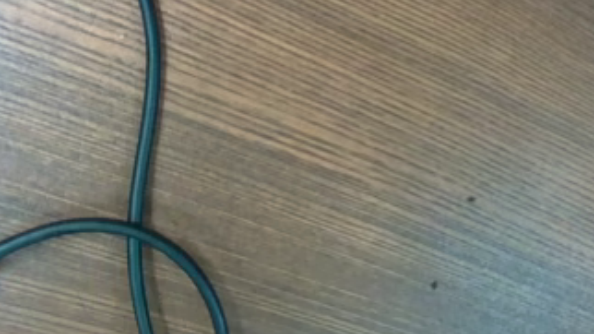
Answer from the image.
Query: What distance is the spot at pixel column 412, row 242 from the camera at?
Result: Somewhere near 26.1 cm.
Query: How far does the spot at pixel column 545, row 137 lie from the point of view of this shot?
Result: Looks like 26.8 cm.
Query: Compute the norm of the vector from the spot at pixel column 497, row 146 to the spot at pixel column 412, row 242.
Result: It comes to 5.7 cm.
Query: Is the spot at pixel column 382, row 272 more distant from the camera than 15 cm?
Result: yes
